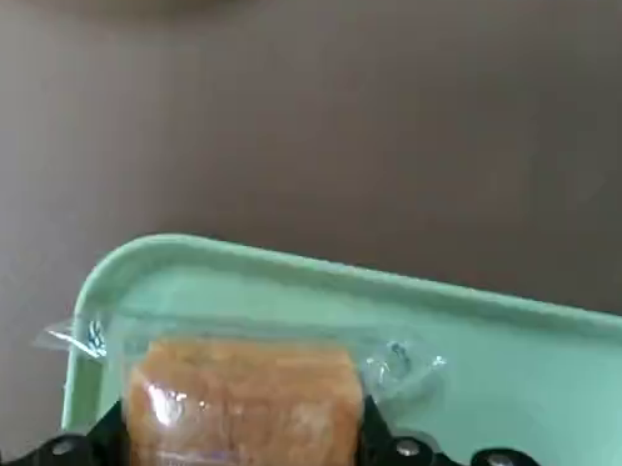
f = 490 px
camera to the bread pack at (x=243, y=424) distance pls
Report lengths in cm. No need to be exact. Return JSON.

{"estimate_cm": 11}

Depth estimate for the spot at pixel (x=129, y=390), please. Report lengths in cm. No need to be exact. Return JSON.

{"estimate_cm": 12}

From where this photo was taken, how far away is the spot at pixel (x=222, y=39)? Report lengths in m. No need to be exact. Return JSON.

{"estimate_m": 0.16}

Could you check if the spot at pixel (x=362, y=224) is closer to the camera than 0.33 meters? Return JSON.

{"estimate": true}

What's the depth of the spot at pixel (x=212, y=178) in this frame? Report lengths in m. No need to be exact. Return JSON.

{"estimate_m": 0.17}

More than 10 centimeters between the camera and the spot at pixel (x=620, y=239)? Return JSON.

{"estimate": true}

